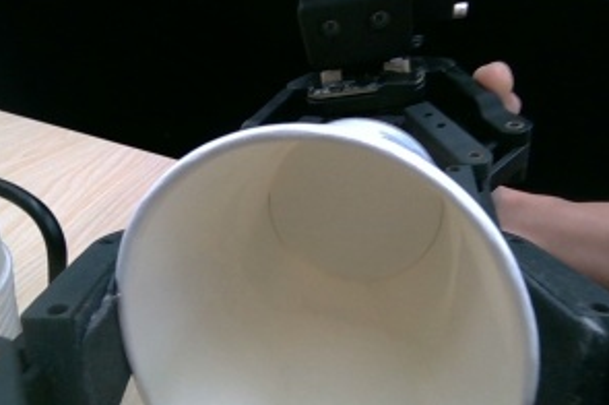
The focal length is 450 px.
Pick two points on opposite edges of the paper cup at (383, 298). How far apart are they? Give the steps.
True span ≈ 6.2 cm
Edges: (120, 298), (529, 298)
Span in the image = 529 - 120 = 409 px
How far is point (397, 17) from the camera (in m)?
0.171
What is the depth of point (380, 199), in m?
0.102
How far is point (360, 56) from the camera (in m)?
0.185
